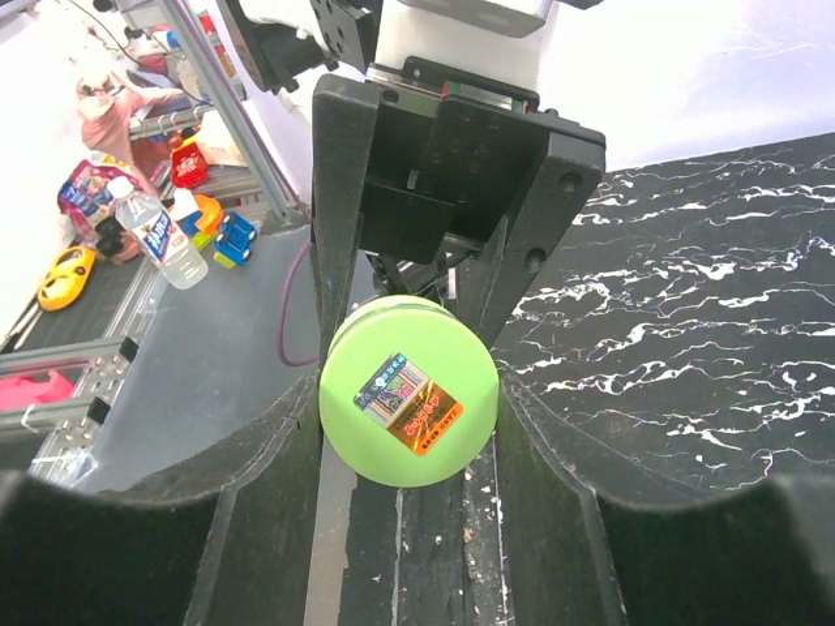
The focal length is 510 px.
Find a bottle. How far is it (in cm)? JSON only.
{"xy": [144, 215], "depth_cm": 76.3}
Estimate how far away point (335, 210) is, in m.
0.19
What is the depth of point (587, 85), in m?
0.75
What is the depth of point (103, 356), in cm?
77.9
